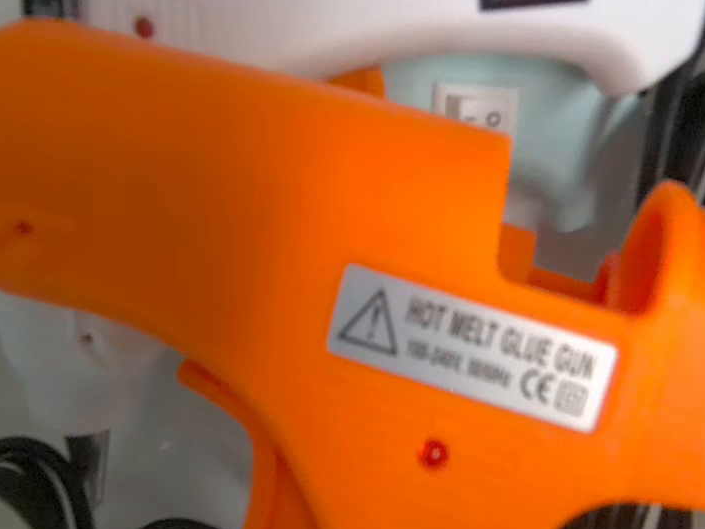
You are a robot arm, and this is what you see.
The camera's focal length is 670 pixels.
> Depth comparison between point column 645, row 81 and the orange glue gun seen at column 232, row 211: which is farther?
Point column 645, row 81.
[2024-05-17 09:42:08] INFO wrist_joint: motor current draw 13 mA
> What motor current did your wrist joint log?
13 mA
> In this picture, how far from the camera is point column 130, row 14?
About 0.094m.
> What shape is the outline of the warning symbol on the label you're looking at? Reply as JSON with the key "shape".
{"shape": "triangle"}
> Let me check the distance from point column 19, row 280 to the orange glue gun seen at column 232, row 211.
About 0.025m.
> How much distance lies between point column 508, row 411 and point column 154, row 125, point to point?
About 0.045m.
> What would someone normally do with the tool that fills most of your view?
It is normally used to melt sticks of glue and apply the hot glue to join things together.
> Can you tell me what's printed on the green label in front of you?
The label is silver-grey, not green.
